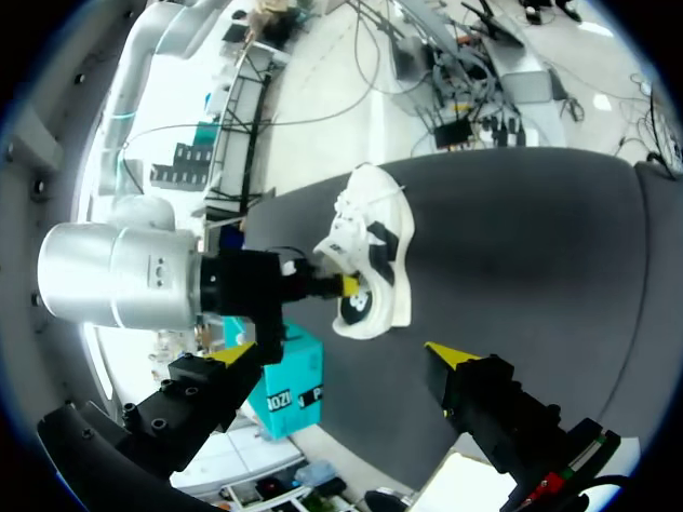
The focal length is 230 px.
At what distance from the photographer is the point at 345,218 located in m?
0.336

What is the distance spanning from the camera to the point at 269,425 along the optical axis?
19.36 inches

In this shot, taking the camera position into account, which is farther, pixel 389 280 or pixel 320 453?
pixel 320 453

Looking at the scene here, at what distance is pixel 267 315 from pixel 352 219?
196 millimetres

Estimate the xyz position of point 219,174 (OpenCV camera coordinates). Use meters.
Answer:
(-1.701, -1.151, 2.733)

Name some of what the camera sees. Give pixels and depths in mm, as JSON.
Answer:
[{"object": "shoe", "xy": [374, 243], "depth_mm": 326}]

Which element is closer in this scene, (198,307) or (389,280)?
(198,307)

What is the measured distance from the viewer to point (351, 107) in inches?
57.73

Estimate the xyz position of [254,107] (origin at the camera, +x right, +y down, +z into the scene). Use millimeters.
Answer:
(-1415, -2429, 2953)

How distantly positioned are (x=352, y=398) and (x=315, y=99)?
2.463m

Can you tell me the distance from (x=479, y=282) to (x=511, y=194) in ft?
0.430

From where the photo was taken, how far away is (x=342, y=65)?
1653 millimetres

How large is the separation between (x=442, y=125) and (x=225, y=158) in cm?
297.0

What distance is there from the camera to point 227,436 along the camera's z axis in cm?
214.8

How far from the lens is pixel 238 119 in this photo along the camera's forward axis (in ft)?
8.860

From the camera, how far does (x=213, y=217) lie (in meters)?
2.308

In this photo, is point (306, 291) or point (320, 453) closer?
point (306, 291)

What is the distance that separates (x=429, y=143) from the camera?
0.979 meters
